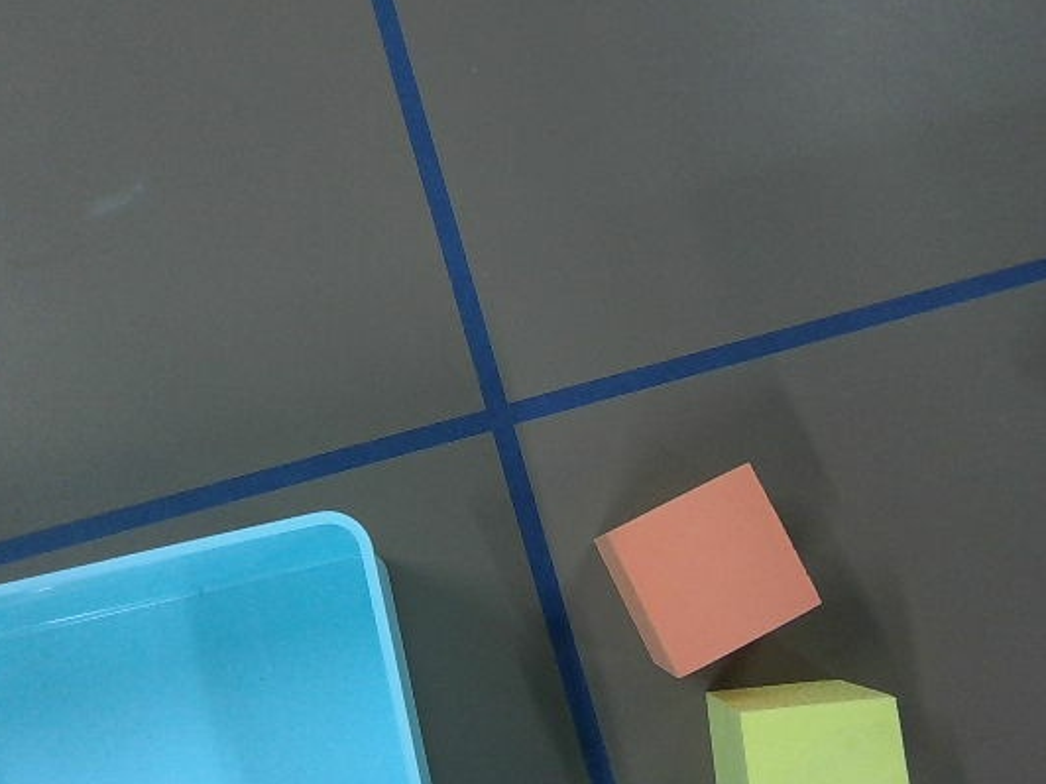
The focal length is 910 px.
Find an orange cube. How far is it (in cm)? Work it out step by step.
Position in the image: (710, 576)
Edge pixels: (671, 502), (745, 645)
Apparent span = √((745 − 671)² + (645 − 502)²) = 161 px
Physical span ≈ 6.0 cm
Depth = focal length × physical span ÷ apparent span = 910 × 6.0 ÷ 161 = 33.9 cm
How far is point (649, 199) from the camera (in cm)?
42.7
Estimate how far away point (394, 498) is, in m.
0.404
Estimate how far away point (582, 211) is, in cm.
42.5
